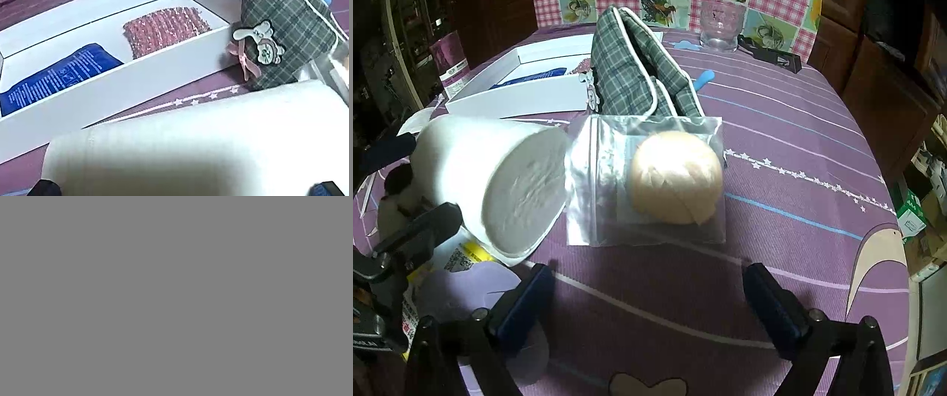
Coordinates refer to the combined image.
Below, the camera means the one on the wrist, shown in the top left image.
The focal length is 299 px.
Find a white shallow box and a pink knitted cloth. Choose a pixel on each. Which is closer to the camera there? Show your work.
White shallow box: at (101, 91), depth ≈ 21.1 cm
Pink knitted cloth: at (166, 28), depth ≈ 27.8 cm
Compare the depths: 21.1 < 27.8
Answer: white shallow box
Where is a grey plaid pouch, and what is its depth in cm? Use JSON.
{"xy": [281, 23], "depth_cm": 18.4}
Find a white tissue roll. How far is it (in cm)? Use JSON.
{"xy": [207, 165], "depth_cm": 11.5}
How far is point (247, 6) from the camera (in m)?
0.19
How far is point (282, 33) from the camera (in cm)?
18.7
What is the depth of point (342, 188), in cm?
11.0
